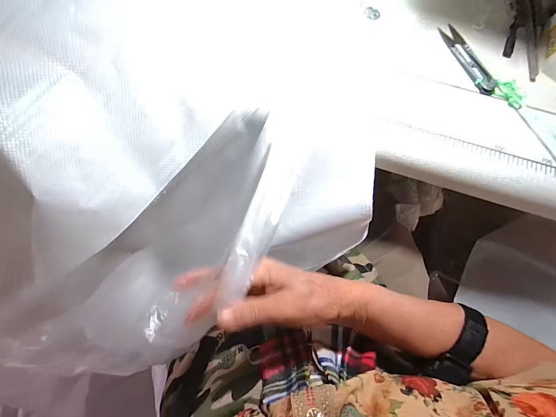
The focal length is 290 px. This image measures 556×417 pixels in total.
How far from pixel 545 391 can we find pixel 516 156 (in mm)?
221

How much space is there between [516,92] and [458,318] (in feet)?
0.841

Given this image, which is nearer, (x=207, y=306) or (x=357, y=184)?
(x=207, y=306)

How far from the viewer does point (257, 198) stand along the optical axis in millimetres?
270

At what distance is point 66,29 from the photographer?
0.260 metres

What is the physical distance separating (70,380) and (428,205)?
0.738 meters

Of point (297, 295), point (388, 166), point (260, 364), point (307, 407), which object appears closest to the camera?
point (307, 407)

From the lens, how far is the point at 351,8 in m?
0.363

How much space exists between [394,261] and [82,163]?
42.5 cm

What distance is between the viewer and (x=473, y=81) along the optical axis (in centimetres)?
33.2

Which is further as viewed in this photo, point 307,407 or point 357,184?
point 357,184

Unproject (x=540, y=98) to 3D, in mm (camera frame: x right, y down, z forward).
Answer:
(292, -122, 326)

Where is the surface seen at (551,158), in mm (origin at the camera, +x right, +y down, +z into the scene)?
(287, -53, 309)

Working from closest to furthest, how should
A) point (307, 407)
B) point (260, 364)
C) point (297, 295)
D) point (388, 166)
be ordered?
point (307, 407)
point (297, 295)
point (260, 364)
point (388, 166)

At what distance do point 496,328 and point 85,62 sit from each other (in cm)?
45.3

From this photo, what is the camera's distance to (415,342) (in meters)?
0.265

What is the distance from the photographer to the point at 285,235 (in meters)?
0.358

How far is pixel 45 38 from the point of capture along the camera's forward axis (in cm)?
25.2

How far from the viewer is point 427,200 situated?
491 mm

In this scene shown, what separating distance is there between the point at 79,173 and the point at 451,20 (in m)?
0.452

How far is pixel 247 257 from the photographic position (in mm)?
256

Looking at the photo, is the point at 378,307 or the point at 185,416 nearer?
the point at 378,307

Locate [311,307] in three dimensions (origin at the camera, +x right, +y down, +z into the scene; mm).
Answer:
(28, 83, 247)
